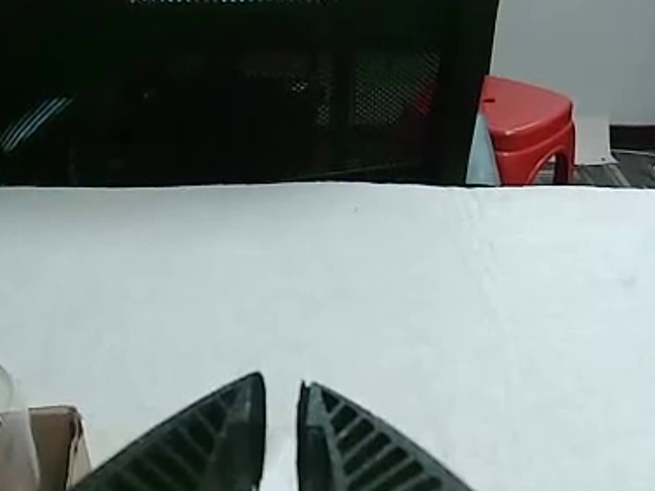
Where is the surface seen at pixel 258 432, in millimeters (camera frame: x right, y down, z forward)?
(-12, 33, 136)

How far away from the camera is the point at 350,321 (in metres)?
0.370

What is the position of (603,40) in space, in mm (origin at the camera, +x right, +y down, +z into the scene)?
(767, -568, 2227)

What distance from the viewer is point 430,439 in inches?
11.97

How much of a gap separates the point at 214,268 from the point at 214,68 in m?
0.246

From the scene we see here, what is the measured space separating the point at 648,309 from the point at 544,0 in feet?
6.418

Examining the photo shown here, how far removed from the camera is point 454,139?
0.652 metres

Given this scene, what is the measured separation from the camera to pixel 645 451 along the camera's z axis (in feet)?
0.986

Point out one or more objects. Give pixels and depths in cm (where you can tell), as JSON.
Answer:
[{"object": "white-covered work table", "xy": [615, 318], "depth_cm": 37.5}, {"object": "black mesh panel", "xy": [178, 25]}]

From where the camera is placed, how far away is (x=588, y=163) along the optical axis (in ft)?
7.564

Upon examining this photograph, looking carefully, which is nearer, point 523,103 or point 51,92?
point 51,92

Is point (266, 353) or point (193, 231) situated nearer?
point (266, 353)

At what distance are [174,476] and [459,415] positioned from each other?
22.3cm

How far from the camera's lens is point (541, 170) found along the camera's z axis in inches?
61.92

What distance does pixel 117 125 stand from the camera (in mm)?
646

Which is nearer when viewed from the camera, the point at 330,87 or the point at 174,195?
the point at 174,195

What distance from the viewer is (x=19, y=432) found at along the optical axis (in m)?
0.191
